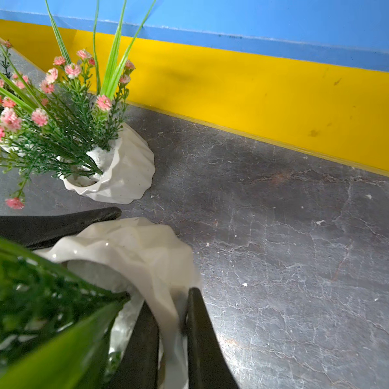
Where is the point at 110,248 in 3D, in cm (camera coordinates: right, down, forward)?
(-3.4, 2.0, 8.4)

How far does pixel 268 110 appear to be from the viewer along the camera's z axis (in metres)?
0.249

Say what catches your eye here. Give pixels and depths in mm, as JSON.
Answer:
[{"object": "floor", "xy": [298, 236], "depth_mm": 237}]

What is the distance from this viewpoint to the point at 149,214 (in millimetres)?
273

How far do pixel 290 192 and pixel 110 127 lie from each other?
0.192 metres

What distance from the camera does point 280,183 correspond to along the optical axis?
0.246 metres

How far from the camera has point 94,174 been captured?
215 millimetres

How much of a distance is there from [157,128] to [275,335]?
25.4cm

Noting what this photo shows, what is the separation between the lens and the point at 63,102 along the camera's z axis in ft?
0.498

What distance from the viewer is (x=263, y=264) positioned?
24.0cm

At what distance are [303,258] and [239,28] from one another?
0.654ft

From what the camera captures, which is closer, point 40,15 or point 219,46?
point 219,46

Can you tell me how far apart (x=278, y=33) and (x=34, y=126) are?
16.1 cm

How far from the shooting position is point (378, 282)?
21.9 centimetres

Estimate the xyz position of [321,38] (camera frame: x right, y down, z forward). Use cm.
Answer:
(6.2, -7.3, 11.5)

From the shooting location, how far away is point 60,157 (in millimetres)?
183

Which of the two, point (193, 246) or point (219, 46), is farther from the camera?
point (193, 246)
